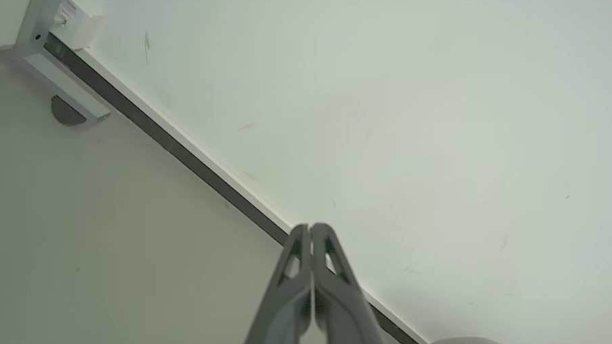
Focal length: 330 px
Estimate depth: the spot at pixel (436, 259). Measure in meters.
0.824 meters.
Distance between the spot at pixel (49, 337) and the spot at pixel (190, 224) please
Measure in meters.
0.330 meters.
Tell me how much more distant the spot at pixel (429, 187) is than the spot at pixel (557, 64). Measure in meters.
0.138 meters.
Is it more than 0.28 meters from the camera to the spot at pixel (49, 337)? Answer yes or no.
Yes.
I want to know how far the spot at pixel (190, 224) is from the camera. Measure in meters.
0.703 meters.
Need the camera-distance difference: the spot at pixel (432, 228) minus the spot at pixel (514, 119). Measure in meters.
0.128 meters.
